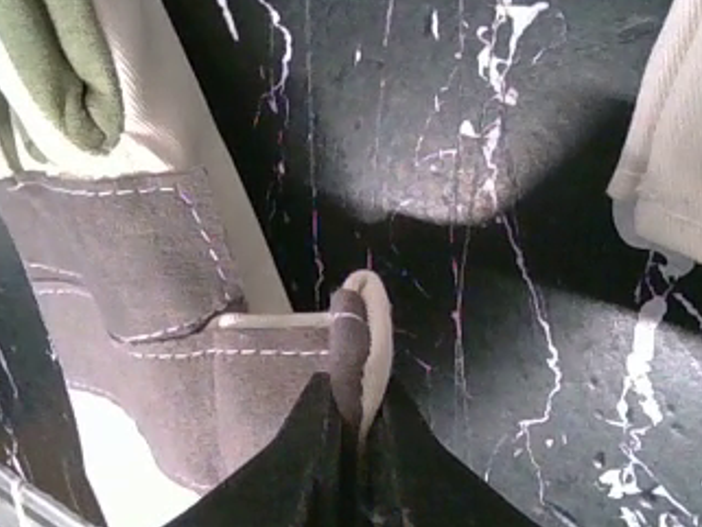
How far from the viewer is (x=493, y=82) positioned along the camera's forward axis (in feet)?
0.496

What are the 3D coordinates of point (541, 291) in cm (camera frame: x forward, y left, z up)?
(16.2, -3.6, -0.5)

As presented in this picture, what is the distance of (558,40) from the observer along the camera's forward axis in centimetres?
14.1

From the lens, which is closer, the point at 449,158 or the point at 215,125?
the point at 449,158

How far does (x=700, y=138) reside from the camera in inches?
4.77

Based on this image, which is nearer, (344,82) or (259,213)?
(344,82)

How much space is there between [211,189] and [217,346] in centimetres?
3.3

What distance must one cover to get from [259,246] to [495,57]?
0.068 metres

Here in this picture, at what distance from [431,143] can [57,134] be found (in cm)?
7.4

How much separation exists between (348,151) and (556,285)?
0.167ft

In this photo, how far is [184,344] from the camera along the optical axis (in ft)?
0.581

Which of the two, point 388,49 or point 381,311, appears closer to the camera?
point 381,311

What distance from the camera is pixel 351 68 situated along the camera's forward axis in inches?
6.67

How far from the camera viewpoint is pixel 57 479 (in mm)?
329

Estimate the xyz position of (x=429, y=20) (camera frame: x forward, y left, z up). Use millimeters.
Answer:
(154, -14, 44)

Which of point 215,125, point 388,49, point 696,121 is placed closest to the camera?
point 696,121

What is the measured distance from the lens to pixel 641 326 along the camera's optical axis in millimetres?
151

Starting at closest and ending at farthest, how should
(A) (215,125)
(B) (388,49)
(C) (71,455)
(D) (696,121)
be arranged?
(D) (696,121), (B) (388,49), (A) (215,125), (C) (71,455)

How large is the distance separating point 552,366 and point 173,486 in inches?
3.29

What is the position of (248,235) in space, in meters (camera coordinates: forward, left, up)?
(0.187, 0.022, 0.006)

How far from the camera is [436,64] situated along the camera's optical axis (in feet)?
0.516

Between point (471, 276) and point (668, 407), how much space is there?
4.5 centimetres

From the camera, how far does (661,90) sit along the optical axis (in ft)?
0.406
